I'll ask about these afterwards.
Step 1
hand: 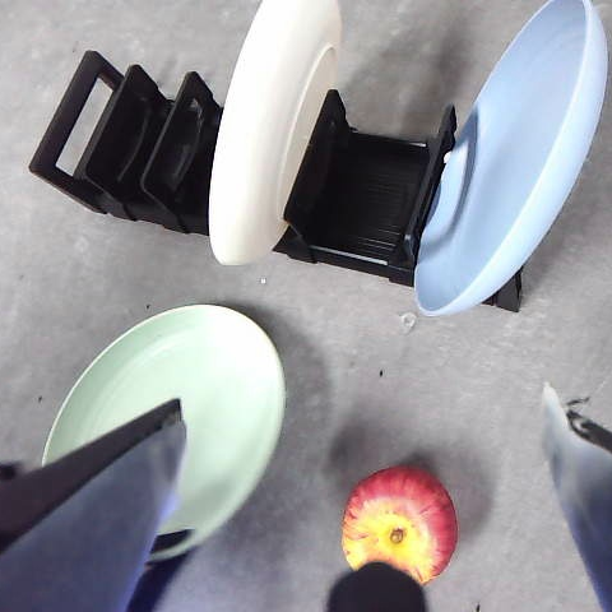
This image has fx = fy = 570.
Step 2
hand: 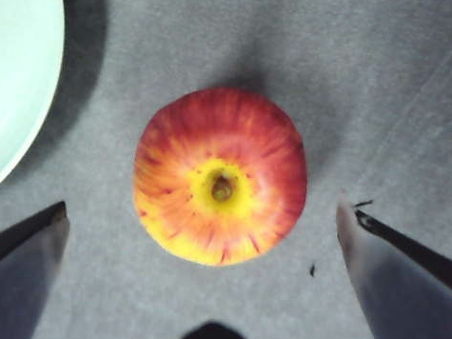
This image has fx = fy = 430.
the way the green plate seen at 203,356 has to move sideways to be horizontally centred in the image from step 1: right.
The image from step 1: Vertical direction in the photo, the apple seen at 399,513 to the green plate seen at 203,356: up.
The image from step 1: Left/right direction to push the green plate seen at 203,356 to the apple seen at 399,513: right.
